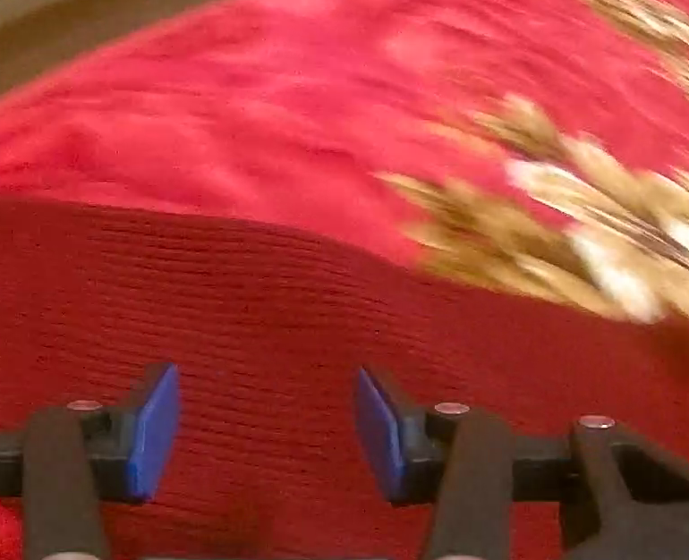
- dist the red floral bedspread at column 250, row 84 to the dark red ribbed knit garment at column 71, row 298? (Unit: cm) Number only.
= 20.6
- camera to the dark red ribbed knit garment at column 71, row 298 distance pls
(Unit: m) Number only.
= 0.250
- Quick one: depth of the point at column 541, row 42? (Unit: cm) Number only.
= 61.3
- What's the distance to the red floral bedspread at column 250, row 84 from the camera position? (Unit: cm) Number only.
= 40.2
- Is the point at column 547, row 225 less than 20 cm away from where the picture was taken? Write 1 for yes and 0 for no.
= 0
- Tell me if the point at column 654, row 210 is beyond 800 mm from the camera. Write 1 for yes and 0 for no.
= 0
